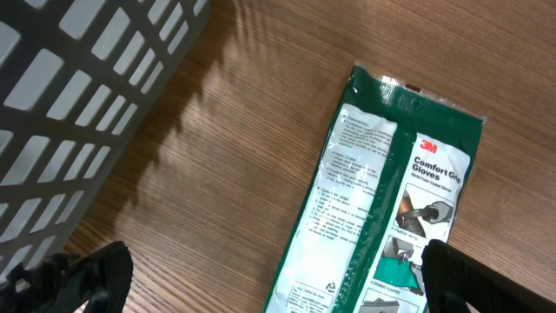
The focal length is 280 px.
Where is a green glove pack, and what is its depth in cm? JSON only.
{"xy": [393, 170], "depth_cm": 24.2}
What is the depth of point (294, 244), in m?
0.233
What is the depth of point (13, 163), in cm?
12.5
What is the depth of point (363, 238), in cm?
23.4
